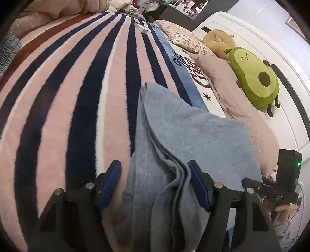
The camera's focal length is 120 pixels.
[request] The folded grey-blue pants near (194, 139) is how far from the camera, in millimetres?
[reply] 157mm.
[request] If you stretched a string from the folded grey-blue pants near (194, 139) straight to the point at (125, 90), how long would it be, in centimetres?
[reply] 13.0cm.
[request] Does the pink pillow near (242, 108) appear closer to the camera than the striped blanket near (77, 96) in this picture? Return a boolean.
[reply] False
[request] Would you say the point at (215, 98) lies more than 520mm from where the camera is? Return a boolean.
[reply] False
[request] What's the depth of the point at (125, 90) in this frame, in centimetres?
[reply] 18.2cm.
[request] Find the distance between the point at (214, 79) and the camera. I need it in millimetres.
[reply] 403mm.
